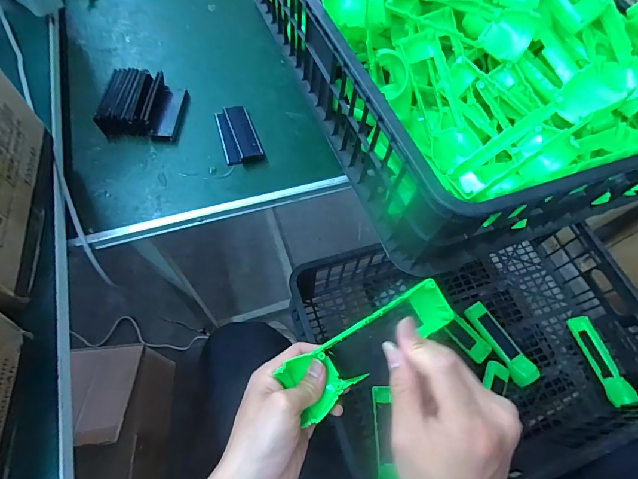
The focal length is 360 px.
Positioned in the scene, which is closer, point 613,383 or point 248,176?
point 248,176

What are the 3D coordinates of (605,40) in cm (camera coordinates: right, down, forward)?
(32.7, -22.7, 41.4)

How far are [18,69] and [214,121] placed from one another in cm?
26.6

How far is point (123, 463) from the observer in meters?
0.70

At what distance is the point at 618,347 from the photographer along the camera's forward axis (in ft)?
2.35

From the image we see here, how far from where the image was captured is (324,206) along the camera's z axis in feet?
4.25

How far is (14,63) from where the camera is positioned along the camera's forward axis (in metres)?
0.49

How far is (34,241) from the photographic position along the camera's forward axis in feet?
1.18

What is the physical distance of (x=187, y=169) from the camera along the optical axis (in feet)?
1.53

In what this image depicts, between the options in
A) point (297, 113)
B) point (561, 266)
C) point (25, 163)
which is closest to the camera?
point (25, 163)

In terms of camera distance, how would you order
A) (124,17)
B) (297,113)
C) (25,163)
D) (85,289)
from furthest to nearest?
(85,289)
(124,17)
(297,113)
(25,163)

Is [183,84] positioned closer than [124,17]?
Yes

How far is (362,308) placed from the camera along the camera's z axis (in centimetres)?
75.0

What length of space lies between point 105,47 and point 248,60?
226 mm

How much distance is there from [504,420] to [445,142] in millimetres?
296

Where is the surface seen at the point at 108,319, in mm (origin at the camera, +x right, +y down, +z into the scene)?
(-637, 239, 1099)

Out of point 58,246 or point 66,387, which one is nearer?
point 66,387

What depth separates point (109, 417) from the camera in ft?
2.33

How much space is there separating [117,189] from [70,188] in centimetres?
4.9

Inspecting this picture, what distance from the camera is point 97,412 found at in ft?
2.35

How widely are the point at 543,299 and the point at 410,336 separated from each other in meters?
0.70

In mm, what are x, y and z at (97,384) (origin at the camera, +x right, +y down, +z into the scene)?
(-470, 307, 771)

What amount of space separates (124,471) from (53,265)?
557mm
